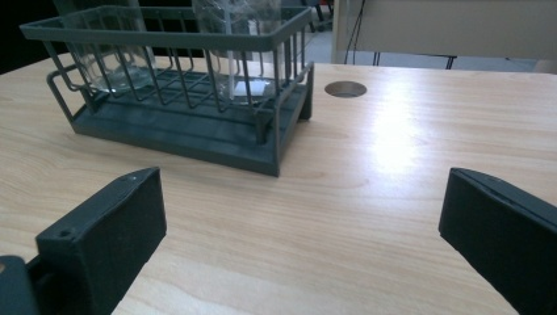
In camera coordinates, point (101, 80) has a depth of 0.245 m.
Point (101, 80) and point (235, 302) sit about 0.217 m from each other.
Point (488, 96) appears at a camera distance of 0.307 m.
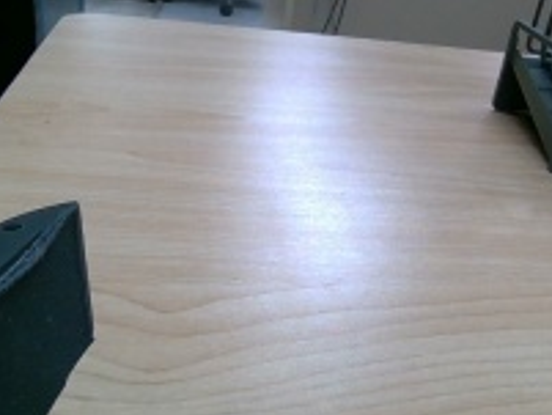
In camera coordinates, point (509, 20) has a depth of 1.664 m.
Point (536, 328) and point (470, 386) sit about 0.043 m from each other.
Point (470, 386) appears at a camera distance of 0.179 m.
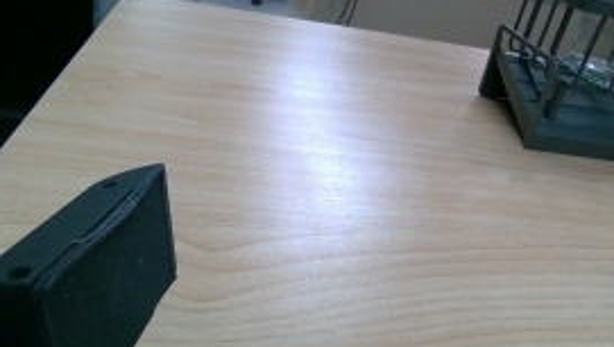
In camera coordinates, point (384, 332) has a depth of 0.171 m.
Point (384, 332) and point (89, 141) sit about 0.165 m from each other.
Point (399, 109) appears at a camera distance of 0.341 m.
